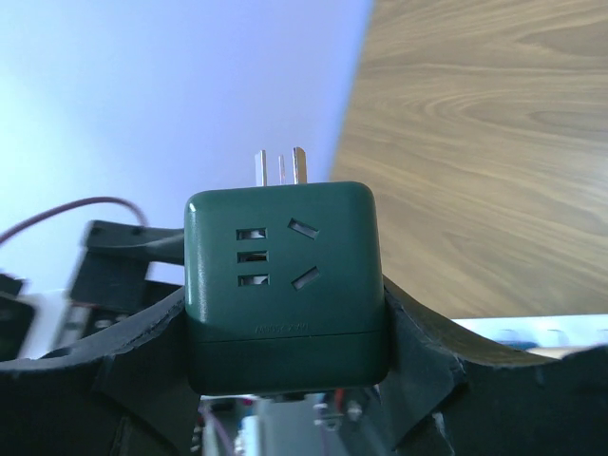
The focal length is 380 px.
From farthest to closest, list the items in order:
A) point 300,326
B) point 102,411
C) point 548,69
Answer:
point 548,69
point 300,326
point 102,411

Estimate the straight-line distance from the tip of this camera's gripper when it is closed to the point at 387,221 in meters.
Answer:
0.449

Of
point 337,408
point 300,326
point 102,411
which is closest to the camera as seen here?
point 102,411

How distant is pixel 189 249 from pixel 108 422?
4.6cm

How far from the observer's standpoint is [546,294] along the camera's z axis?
334 millimetres

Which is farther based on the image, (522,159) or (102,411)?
(522,159)

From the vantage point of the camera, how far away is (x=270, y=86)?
0.714m

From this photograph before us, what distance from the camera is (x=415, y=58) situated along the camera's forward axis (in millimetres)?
554

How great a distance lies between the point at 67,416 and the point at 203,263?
0.048 meters

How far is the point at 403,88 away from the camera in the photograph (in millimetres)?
577

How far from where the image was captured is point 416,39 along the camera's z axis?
557 mm

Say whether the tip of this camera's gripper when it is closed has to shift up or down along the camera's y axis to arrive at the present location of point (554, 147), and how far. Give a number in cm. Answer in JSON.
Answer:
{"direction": "up", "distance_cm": 9.6}

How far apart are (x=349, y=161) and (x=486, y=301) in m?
0.397

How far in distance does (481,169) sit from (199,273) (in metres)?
0.399

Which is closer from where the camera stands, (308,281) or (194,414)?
(308,281)

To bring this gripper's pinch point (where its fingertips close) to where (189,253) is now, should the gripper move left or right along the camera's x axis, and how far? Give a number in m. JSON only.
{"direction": "left", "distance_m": 0.027}

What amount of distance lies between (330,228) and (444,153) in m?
0.425

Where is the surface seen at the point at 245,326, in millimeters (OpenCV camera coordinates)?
(-16, 25, 97)

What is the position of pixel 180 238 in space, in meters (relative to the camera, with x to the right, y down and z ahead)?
(-0.088, 0.006, 0.263)

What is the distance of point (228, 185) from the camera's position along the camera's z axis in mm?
763

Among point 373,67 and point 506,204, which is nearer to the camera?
point 506,204

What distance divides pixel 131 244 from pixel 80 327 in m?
0.066

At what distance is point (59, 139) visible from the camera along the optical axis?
2.090 feet

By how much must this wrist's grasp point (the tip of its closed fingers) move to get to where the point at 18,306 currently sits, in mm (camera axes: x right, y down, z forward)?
(-188, 32, 100)

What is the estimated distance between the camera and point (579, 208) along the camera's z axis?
1.037ft

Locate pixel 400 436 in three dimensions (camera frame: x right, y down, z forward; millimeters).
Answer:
(26, 56, 101)

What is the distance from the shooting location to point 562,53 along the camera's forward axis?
345mm
